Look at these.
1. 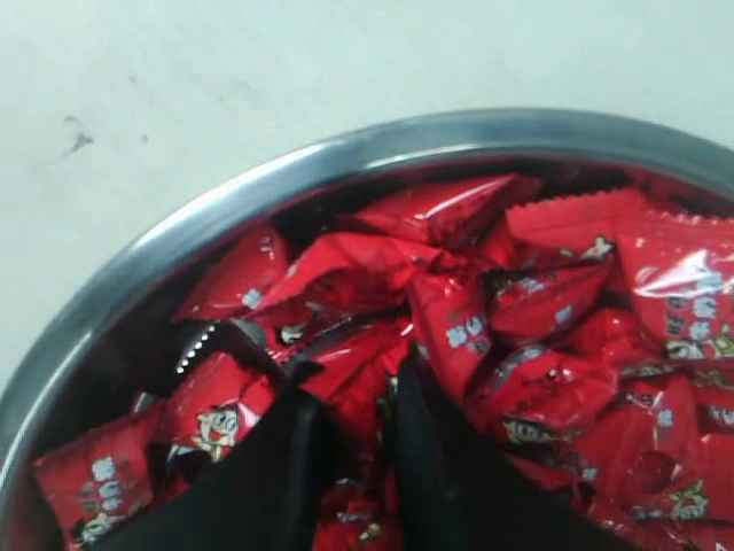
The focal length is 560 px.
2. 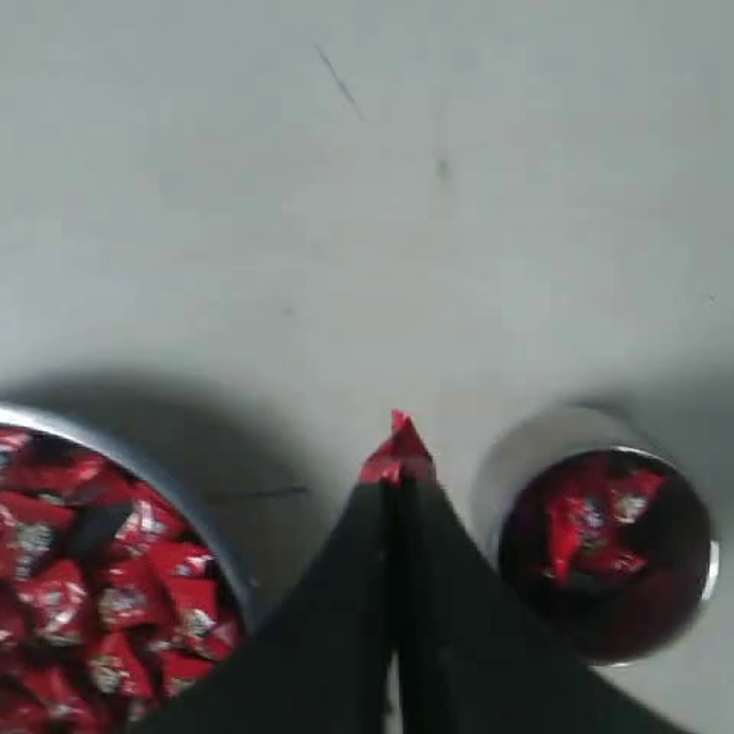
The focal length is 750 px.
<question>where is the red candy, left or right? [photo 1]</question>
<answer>Left</answer>
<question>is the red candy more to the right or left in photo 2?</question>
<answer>Left</answer>
